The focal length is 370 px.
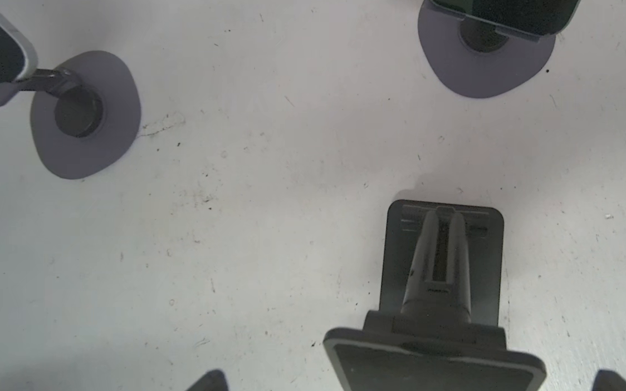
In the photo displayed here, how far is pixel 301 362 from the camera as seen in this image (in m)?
0.24

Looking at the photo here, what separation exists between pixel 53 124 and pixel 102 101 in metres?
0.04

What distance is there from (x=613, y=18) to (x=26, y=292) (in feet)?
1.40

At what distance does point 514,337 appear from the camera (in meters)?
0.20

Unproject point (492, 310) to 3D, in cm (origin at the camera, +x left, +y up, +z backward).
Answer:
(-10.2, -6.2, -19.7)

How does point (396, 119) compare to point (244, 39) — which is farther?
point (244, 39)

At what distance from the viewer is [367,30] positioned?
0.24 meters

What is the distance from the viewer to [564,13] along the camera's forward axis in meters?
0.14

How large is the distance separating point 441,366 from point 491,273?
0.359 ft

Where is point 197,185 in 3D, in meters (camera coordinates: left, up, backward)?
(0.073, 0.006, -0.276)

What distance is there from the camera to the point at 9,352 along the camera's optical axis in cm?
32.0

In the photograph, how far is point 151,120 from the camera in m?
0.29

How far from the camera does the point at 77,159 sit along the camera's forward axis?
1.009 ft

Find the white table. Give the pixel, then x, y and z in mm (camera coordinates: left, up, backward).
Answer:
(293, 149), at (10, 28, -253)

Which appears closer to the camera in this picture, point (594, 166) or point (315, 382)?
point (594, 166)

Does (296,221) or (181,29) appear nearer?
(296,221)

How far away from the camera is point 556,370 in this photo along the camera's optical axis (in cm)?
18.9

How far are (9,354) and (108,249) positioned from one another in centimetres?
9.9

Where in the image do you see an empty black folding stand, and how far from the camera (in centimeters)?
(435, 381), 11.8 centimeters
